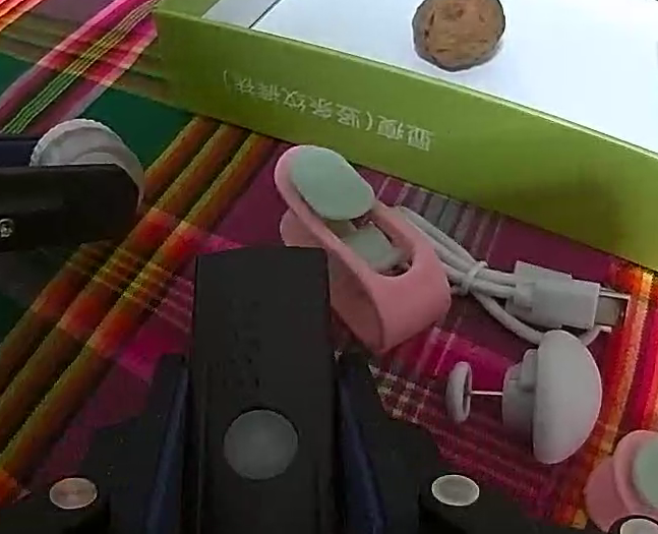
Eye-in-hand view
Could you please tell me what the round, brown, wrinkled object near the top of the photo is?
It looks like a walnut.
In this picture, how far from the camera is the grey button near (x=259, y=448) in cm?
10 centimetres
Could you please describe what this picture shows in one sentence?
A black gripper reaches over a colourful plaid cloth holding a pink and pale green plastic item, a bundled white cable and a white rounded item, with a walnut on a green-edged white box behind them.
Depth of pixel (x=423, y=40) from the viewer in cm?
18 centimetres
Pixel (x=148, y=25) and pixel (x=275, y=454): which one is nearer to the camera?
pixel (x=275, y=454)
